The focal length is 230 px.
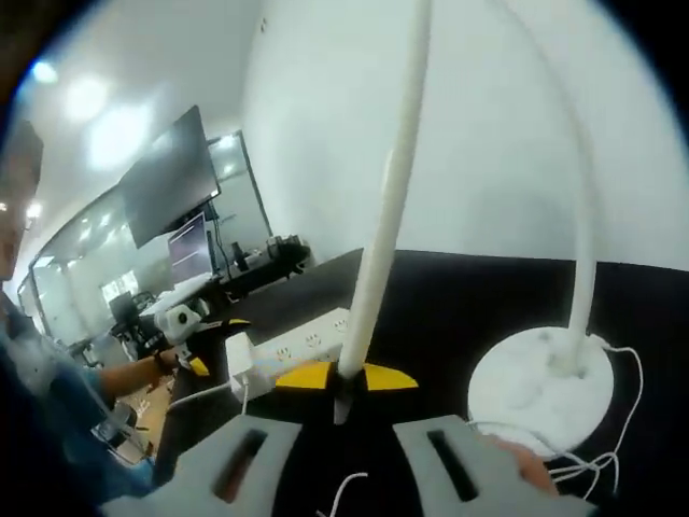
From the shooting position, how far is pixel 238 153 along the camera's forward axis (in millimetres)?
2476

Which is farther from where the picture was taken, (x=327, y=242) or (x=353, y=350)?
(x=327, y=242)

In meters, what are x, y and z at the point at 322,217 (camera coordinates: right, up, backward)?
(-0.128, 0.232, -1.189)

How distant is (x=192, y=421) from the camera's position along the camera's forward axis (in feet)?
0.651

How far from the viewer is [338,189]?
919 mm

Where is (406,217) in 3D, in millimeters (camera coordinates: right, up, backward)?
(173, 127, -637)

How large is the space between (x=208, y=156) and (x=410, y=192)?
648 mm

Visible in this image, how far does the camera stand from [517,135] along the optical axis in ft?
0.882

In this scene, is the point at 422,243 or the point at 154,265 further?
the point at 154,265

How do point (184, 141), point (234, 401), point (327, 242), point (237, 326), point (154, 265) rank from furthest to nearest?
1. point (154, 265)
2. point (327, 242)
3. point (184, 141)
4. point (237, 326)
5. point (234, 401)

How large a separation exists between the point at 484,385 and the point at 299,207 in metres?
1.444

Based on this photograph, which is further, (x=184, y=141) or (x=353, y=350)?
(x=184, y=141)

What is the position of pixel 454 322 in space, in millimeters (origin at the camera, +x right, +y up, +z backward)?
(143, -82, -271)

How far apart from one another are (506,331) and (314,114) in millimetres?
988

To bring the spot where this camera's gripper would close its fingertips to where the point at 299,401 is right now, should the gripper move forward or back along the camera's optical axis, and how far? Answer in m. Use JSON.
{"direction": "back", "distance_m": 0.053}

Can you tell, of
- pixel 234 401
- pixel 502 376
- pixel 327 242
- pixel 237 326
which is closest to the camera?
pixel 502 376

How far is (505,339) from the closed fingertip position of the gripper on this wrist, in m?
0.164

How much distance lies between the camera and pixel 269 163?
172.0 centimetres

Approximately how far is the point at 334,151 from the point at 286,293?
568 millimetres

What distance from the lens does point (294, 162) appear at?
1231mm

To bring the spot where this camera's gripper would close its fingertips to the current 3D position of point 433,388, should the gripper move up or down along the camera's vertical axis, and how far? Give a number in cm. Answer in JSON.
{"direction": "down", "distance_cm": 6.8}

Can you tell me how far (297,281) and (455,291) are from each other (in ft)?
1.753

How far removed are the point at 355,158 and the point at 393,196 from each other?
71.5 cm

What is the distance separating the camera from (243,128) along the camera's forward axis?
7.223 feet

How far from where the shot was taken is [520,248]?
357 millimetres

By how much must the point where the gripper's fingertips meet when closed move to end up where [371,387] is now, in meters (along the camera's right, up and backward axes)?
(-0.001, 0.002, 0.042)

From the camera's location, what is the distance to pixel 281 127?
47.38 inches
